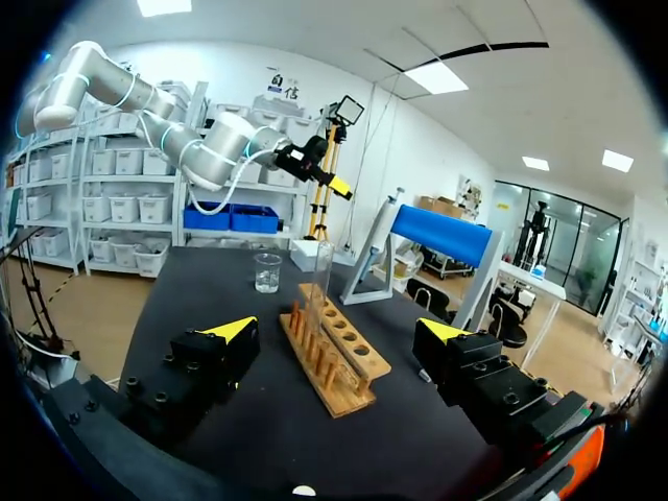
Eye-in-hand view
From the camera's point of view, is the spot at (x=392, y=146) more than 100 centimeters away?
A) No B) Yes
B
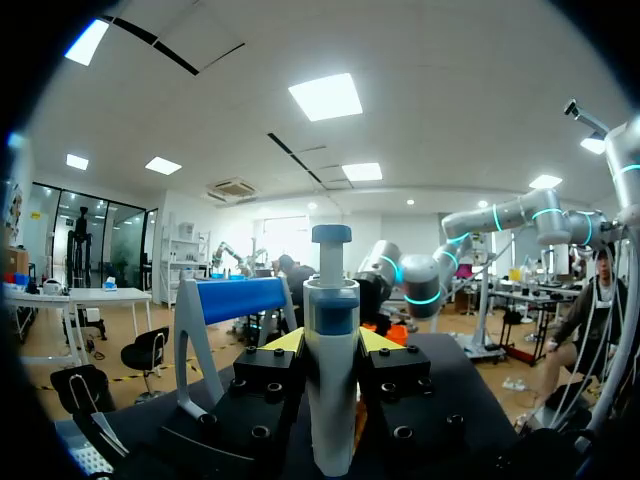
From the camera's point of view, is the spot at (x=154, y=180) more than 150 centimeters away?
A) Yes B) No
A
